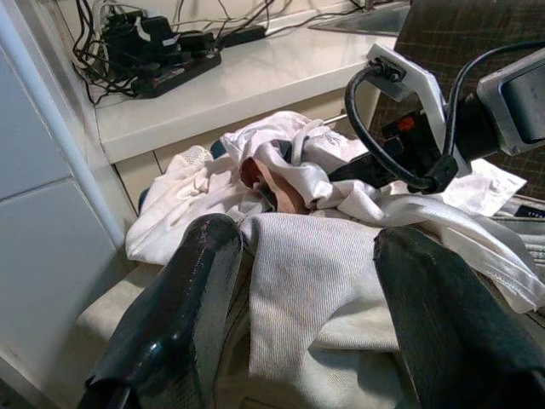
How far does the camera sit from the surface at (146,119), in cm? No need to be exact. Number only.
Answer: 64
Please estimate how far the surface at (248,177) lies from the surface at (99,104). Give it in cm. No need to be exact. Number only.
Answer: 59
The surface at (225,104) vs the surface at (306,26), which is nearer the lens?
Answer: surface at (225,104)
